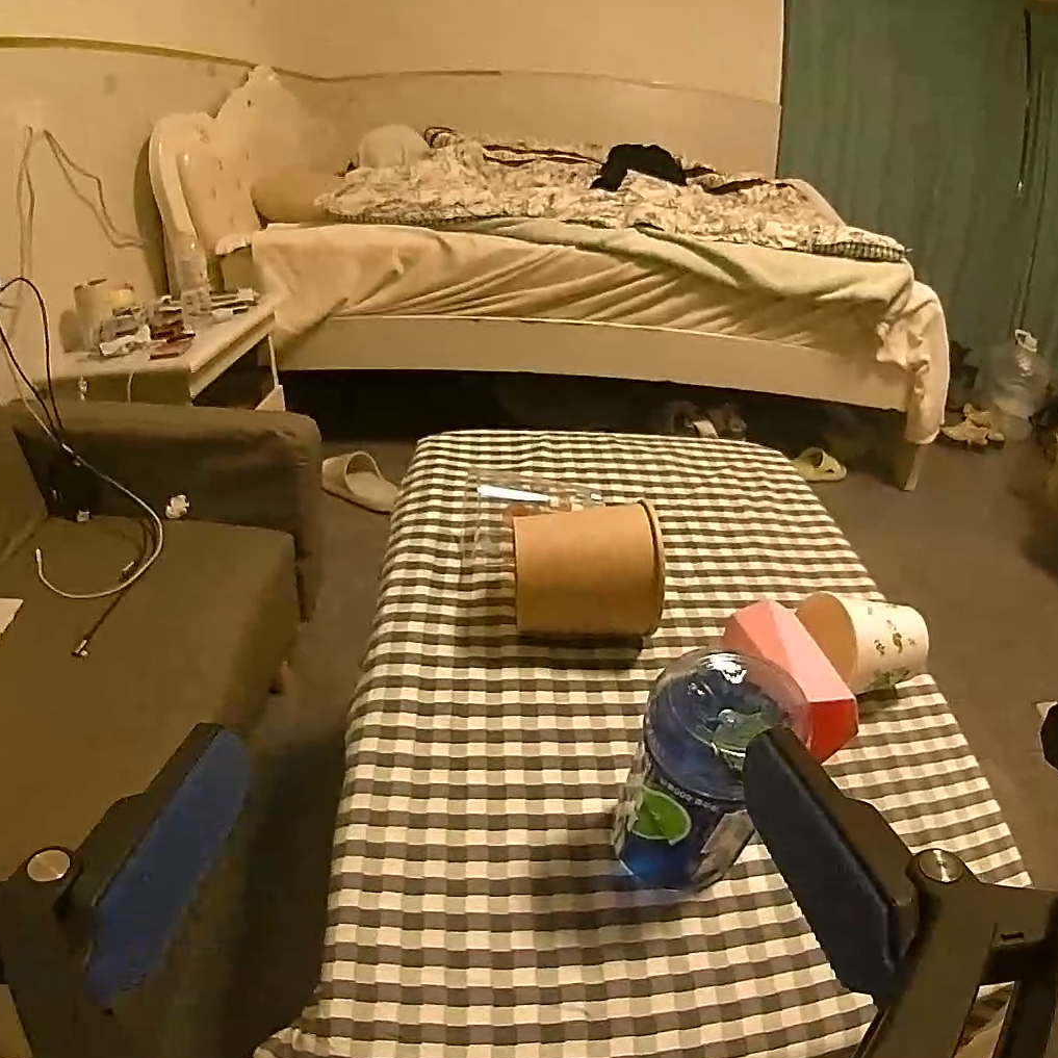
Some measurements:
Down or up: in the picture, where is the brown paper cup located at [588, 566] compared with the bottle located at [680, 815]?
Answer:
up
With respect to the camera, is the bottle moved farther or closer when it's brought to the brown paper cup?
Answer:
farther
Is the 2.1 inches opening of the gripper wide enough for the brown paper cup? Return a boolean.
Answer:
false
